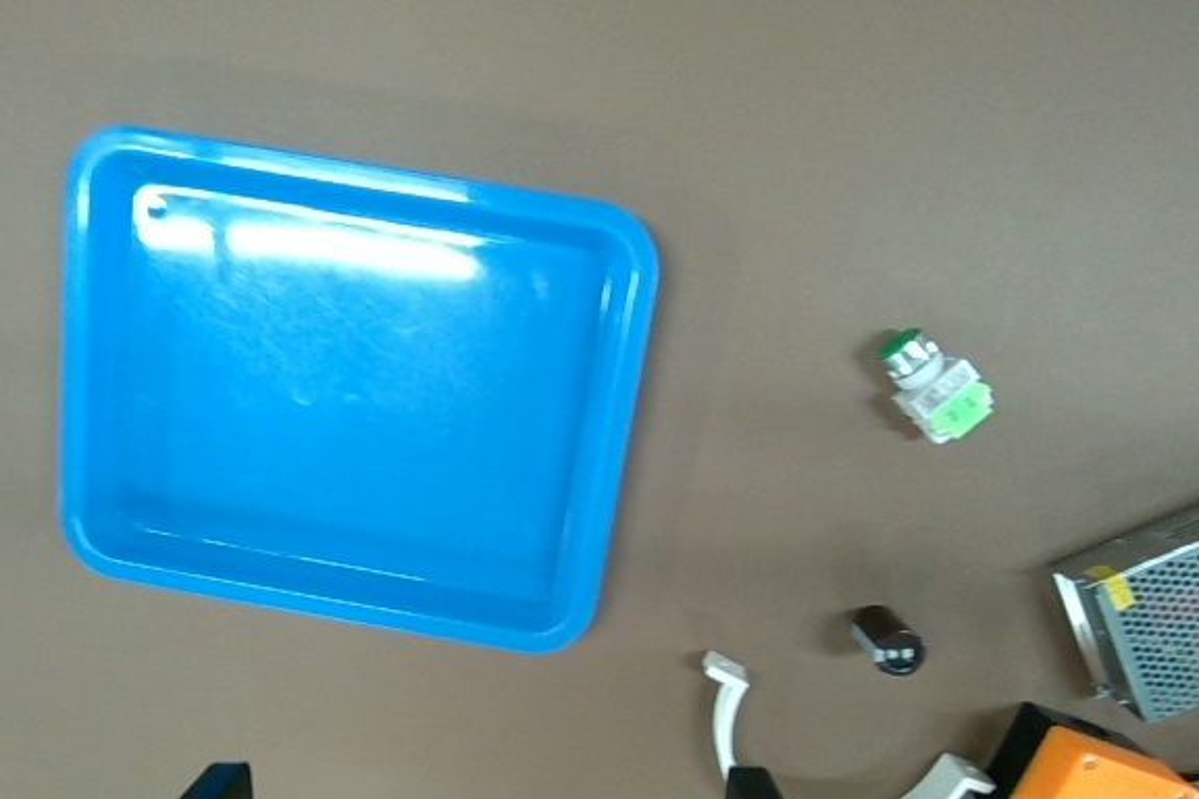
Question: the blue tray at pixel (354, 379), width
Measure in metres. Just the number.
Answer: 0.332

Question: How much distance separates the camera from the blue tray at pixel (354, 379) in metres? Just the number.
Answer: 0.487

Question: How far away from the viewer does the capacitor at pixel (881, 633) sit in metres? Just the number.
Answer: 0.470

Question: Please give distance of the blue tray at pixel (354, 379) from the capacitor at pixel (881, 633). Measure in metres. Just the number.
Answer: 0.346

